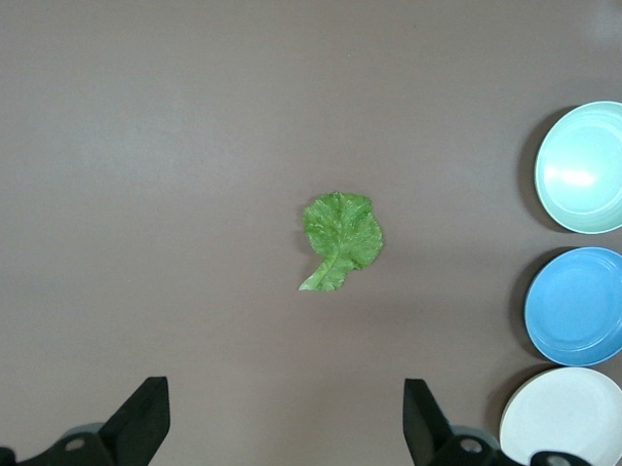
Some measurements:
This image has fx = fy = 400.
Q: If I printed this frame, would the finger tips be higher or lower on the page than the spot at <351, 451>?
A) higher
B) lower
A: A) higher
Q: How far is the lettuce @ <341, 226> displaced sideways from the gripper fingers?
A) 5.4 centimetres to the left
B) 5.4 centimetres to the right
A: B) 5.4 centimetres to the right
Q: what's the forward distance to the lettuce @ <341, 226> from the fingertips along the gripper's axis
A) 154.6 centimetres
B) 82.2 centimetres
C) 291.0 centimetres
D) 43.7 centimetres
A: D) 43.7 centimetres
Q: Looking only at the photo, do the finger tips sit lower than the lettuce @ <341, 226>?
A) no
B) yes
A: B) yes
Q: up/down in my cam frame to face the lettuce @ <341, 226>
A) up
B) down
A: A) up
